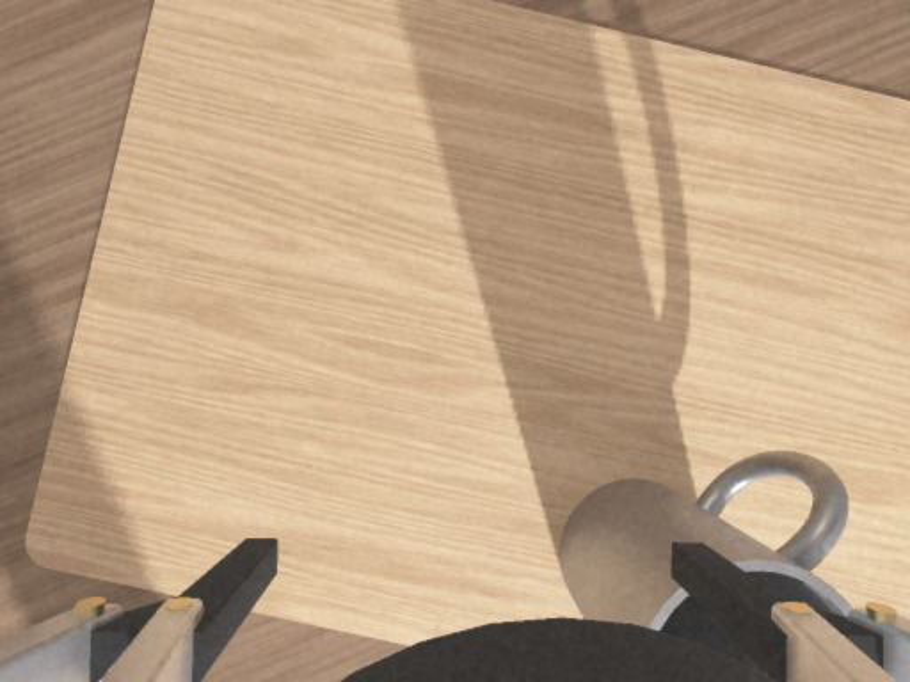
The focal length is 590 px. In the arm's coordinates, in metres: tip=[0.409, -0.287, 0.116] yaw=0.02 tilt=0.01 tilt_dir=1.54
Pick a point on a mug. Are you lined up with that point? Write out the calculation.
Mug: pixel (642, 530)
Going straight down, the gripper lands at: (459, 465)
Gap right in the picture ≈ 0.062 m
Gap up in the picture ≈ -0.009 m
Picture right, in the arm's axes = (cos(yaw), sin(yaw)) = (cos(0.02), sin(0.02)) = (1.000, 0.020)
Picture up, in the arm's axes = (-sin(yaw), cos(yaw)) = (-0.020, 1.000)
Move = gap right × picture right + gap up × picture up = 0.062 × (1.000, 0.020) + (-0.009) × (-0.020, 1.000) = (0.062, -0.008) m
Goal = tip + move = (0.409, -0.287) + (0.062, -0.008) = (0.471, -0.295) m
Length of the move = √(0.062² + (-0.008)²) = 0.063 m
Lined up (within 0.02 m)? 0.063 ≥ 0.02, so no
